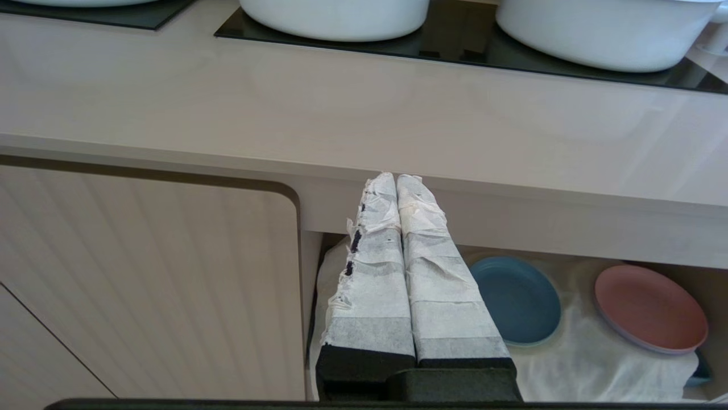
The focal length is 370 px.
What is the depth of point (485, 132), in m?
0.41
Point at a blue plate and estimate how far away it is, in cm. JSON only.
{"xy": [515, 299], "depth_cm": 77.1}
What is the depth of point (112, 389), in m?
0.72
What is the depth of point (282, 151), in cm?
35.2
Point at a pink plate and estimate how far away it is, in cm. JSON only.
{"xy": [648, 307], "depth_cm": 76.7}
